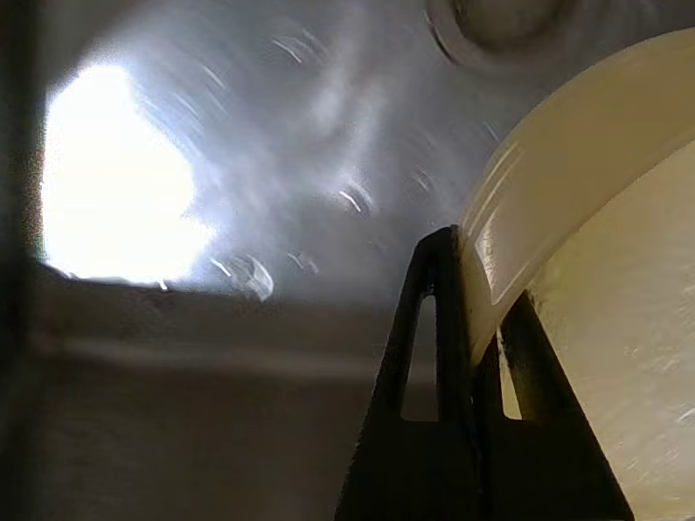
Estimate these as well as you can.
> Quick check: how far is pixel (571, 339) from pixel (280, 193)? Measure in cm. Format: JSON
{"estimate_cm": 24.4}
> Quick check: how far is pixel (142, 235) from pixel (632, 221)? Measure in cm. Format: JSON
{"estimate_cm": 28.9}
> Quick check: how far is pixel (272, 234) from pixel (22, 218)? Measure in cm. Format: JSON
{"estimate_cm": 13.7}
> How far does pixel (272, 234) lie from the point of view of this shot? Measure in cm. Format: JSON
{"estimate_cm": 37.6}
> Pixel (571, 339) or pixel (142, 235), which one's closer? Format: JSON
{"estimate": "pixel (571, 339)"}
